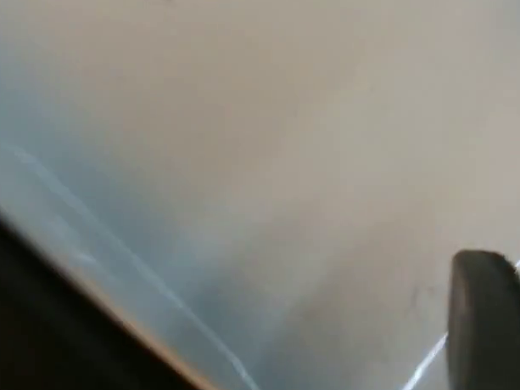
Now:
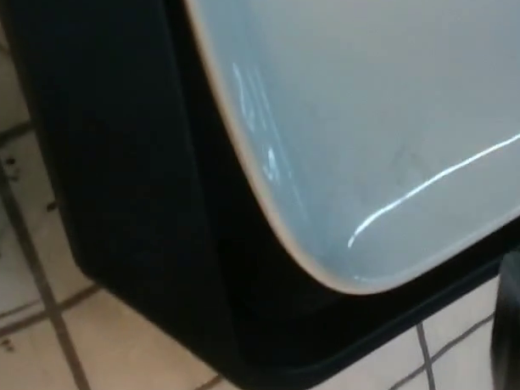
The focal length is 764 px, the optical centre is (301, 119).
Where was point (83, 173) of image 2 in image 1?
out of view
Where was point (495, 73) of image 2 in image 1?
[516, 172]
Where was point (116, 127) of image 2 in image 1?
out of view
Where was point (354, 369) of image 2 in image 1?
out of view
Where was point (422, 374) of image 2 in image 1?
out of view
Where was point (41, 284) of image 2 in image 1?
out of view
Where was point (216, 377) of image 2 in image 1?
out of view
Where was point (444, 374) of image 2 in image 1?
out of view
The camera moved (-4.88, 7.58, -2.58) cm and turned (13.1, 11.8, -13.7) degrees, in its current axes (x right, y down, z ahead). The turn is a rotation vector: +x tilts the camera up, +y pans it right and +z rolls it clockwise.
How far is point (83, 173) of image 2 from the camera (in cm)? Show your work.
Match in image 1: out of view, so can't triangulate
Depth ≈ 13.0 cm
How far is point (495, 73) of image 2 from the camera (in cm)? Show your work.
Match in image 1: (516, 172)
Lens distortion: small
With the camera's turn undone = (516, 172) rotated by (-13.1, -11.8, 13.7) degrees = (321, 380)
Parallax in y = 380 - 73 = 307 px
Pixels from centre = 380 - 119 = 261 px
Depth = (focal length · move down - pixels from centre · move ahead) / parallax = (764 · 7.58 - 261 · (-2.58)) / 307 = (5791.12 - (-673.38)) / 307 = 6464.5 / 307 = 21.1 cm
